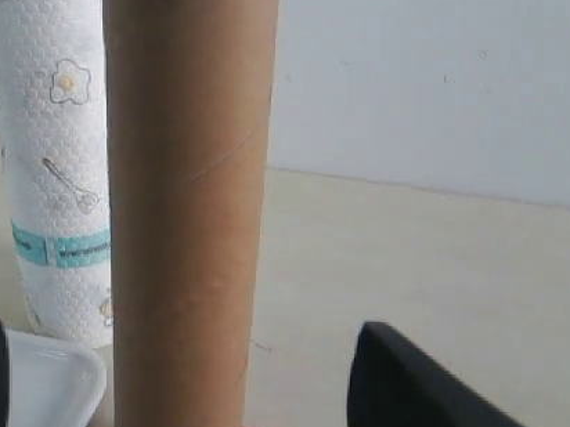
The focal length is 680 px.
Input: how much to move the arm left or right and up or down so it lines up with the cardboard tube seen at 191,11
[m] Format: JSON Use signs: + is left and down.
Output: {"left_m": -0.002, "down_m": -0.053}
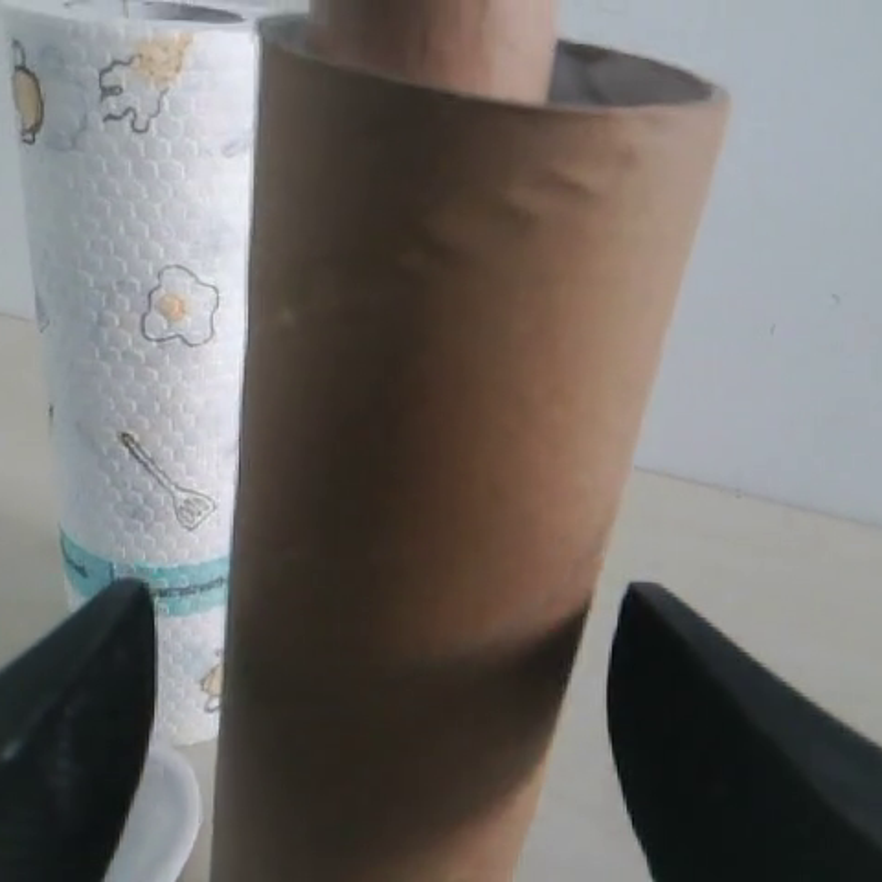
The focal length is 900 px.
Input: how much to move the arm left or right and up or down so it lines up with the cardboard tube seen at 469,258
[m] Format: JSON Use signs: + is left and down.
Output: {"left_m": -0.007, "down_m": -0.056}
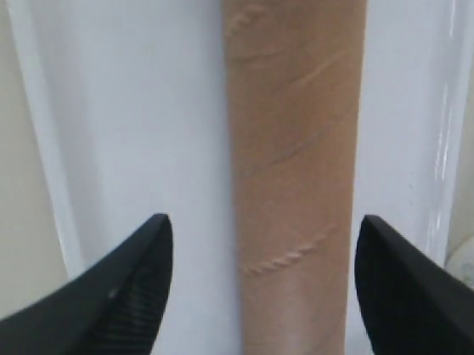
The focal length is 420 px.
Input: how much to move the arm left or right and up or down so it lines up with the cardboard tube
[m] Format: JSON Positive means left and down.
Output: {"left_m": -0.009, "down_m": -0.065}
